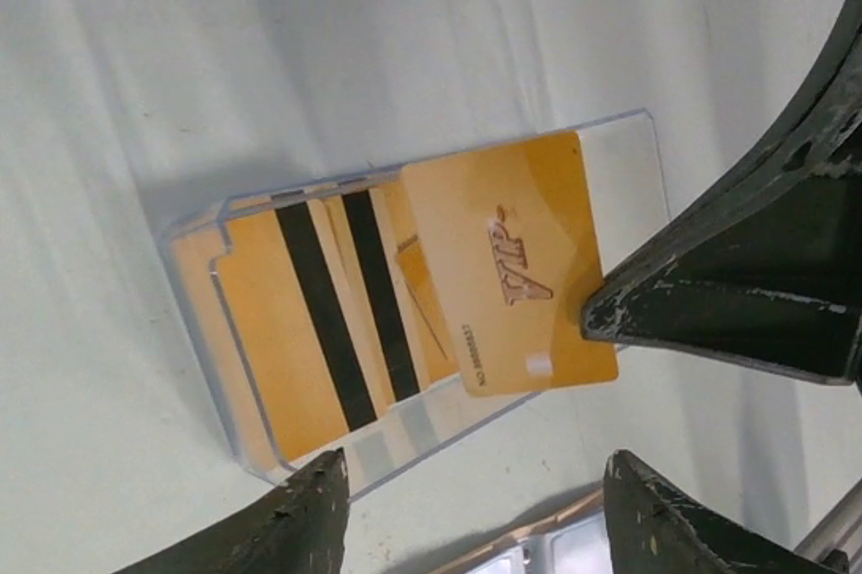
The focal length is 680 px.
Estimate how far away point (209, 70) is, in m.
0.232
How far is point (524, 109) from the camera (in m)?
0.328
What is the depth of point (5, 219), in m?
0.197
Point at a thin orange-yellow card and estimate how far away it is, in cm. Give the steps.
Pixel: (499, 198)
Edge pixels: (489, 149), (531, 389)
Size in pixels = sqrt((531 - 489)**2 + (389 - 149)**2) = 244 px
Real size ~ 7.8 cm
Depth = focal length * real size / size in pixels = 680 * 7.8 / 244 = 21.7 cm
